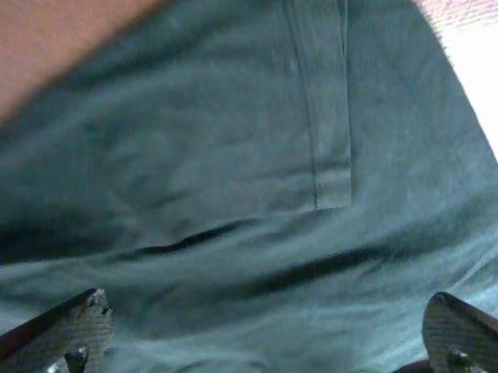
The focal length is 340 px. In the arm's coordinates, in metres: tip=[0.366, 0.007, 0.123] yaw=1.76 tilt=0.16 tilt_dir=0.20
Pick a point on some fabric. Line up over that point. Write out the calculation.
Fabric: pixel (245, 178)
Spot straight below the gripper: (268, 118)
Error right in the picture ≈ -0.015 m
Error up in the picture ≈ -0.043 m
Picture right, in the arm's axes = (cos(yaw), sin(yaw)) = (cos(1.76), sin(1.76)) = (-0.188, 0.982)
Picture up, in the arm's axes = (-sin(yaw), cos(yaw)) = (-0.982, -0.188)
Move = error right * picture right + error up * picture up = -0.015 * (-0.188, 0.982) + (-0.043) * (-0.982, -0.188) = (0.045, -0.007) m
New position = tip + move = (0.366, 0.007) + (0.045, -0.007) = (0.411, 0.000) m
Length of the move = sqrt(0.045^2 + (-0.007)^2) = 0.046 m
Lined up before moving (within 0.02 m)? 0.046 >= 0.02, so no
